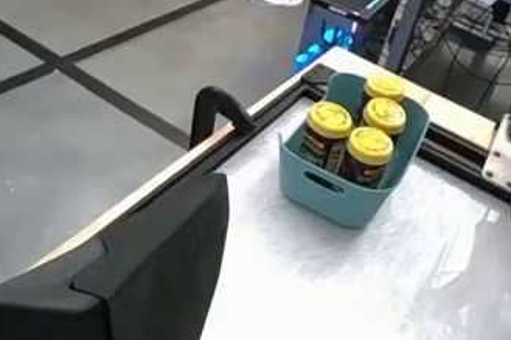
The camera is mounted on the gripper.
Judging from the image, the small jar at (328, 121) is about 71 millimetres long.
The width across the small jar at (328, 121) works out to 44 millimetres.
